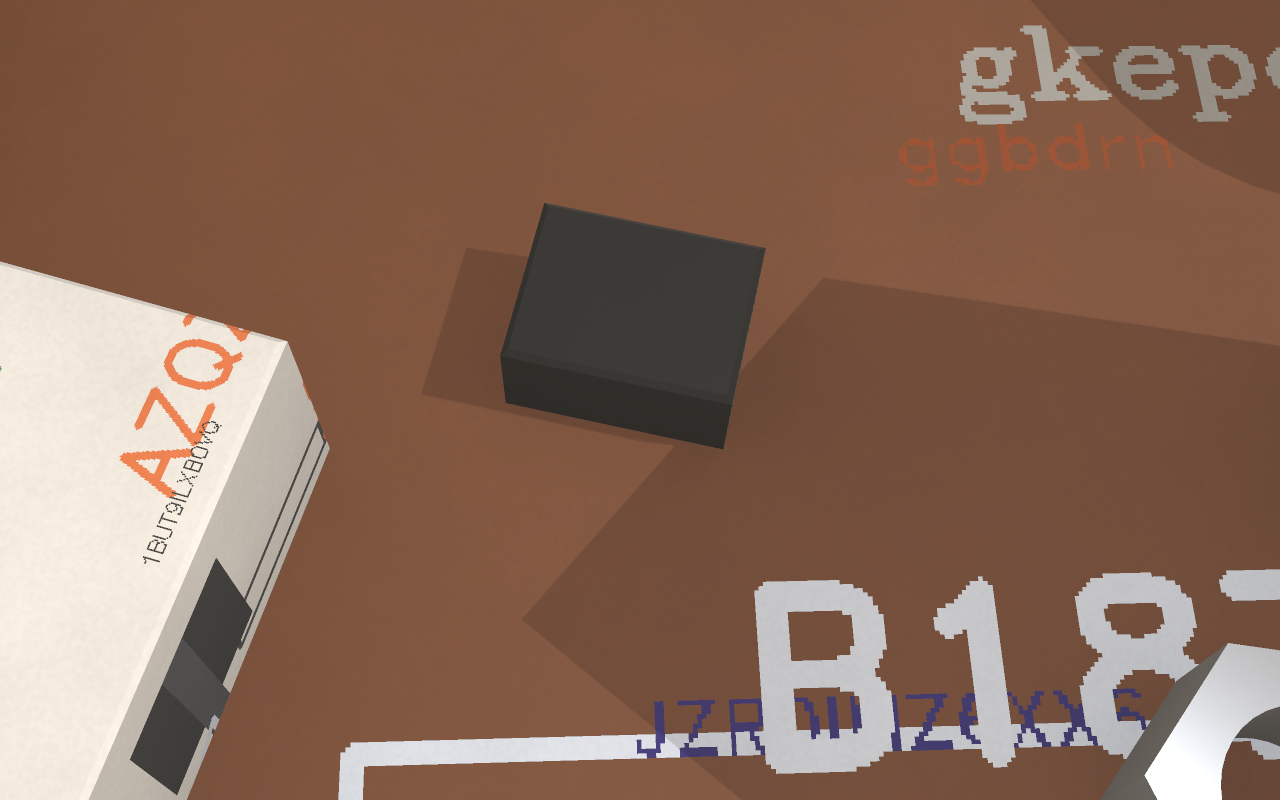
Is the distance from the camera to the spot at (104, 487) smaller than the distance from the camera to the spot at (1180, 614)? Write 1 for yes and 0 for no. 1
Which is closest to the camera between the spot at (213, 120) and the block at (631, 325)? Going with the block at (631, 325).
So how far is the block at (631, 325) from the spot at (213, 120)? It's about 3.4 inches.
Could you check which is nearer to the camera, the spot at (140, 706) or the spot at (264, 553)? The spot at (140, 706) is closest.
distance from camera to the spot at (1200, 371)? Roughly 9.7 inches.
